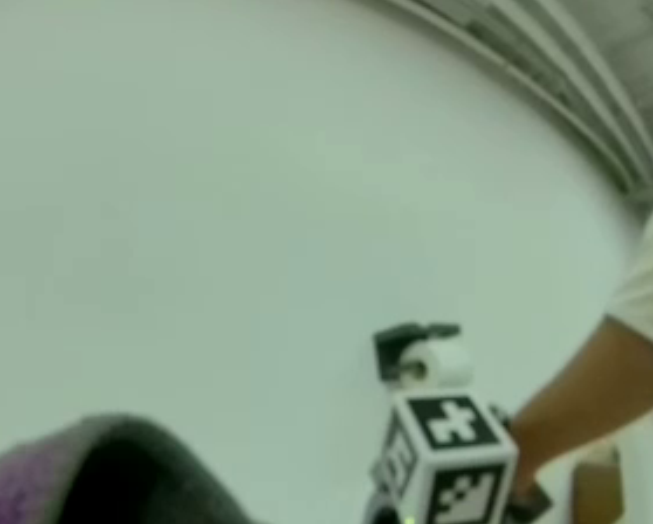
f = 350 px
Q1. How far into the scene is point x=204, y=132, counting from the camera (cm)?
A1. 68.6

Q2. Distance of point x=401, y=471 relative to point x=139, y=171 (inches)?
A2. 23.7

